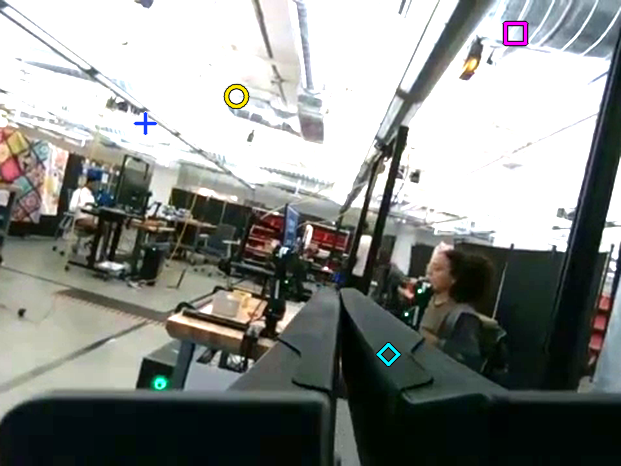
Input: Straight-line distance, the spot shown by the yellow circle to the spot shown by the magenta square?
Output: 3.56m
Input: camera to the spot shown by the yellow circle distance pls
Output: 5.12m
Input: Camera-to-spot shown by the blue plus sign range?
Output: 5.60m
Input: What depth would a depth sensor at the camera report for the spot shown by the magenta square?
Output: 2.24m
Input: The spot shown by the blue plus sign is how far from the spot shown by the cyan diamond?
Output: 6.15m
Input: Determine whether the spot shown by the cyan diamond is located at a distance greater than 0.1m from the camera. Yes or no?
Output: no
